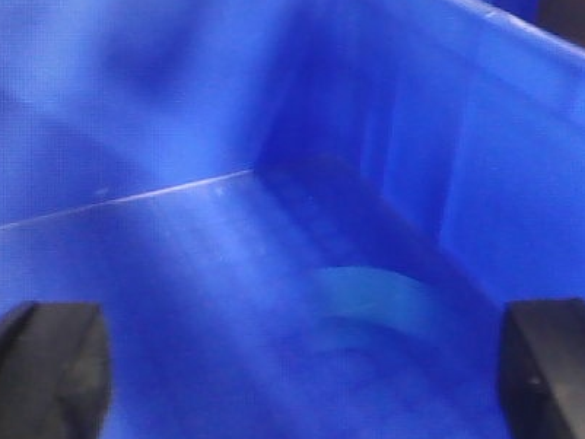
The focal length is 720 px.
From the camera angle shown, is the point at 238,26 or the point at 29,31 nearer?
the point at 29,31

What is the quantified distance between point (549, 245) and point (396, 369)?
0.330 feet

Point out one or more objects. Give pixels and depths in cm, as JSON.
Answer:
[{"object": "blue bin", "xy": [576, 174], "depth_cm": 33.8}]

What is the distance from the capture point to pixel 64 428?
3.76 inches

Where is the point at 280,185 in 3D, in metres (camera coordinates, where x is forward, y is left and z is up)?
(0.492, 0.008, 0.023)

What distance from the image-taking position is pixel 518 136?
0.368m

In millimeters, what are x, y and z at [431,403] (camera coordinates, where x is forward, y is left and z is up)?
(370, -69, -91)

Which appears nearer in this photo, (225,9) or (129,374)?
(129,374)

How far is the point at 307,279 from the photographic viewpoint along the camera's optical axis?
42.9cm

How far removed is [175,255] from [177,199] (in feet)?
0.138

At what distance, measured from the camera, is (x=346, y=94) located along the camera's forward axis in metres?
0.492

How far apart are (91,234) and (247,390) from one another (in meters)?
0.145

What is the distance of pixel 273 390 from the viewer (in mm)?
373

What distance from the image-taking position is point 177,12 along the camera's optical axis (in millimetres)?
433

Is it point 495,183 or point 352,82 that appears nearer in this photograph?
point 495,183

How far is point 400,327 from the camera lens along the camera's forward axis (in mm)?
394

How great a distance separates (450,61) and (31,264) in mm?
267

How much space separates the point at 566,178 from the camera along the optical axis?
342mm
